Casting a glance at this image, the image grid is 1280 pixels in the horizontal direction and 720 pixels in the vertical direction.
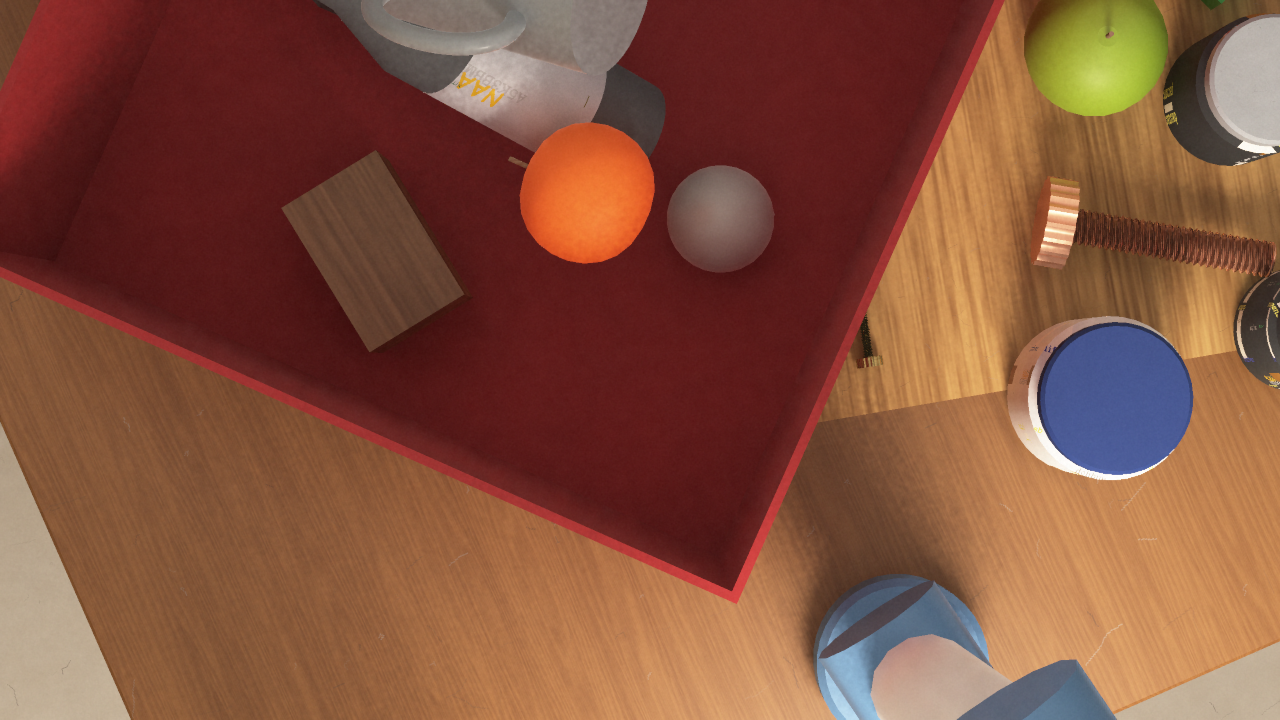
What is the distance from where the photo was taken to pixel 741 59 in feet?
4.455

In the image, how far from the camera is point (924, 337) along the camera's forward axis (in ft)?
4.460

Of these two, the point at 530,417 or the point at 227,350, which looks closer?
the point at 227,350

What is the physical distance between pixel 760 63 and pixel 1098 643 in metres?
0.363

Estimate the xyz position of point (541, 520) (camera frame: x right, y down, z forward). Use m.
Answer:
(-0.053, 0.087, 1.360)

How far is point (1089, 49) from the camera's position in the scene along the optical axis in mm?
1292

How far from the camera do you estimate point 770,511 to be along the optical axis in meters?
1.140

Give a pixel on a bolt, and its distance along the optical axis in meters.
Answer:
[1135,236], 1.328 meters

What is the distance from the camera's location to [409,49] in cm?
120.9

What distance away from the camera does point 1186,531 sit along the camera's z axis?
136.0cm

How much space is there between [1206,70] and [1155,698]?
1.106m

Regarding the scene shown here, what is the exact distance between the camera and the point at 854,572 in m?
1.360

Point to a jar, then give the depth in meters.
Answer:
[1100, 397], 1.260 meters

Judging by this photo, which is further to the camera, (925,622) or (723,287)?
(723,287)

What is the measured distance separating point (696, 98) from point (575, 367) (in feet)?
0.523

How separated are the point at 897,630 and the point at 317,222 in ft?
1.182

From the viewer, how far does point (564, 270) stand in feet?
4.454

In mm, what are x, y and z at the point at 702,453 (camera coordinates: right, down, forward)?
(34, 50, 1357)

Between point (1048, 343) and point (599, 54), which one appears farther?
point (1048, 343)
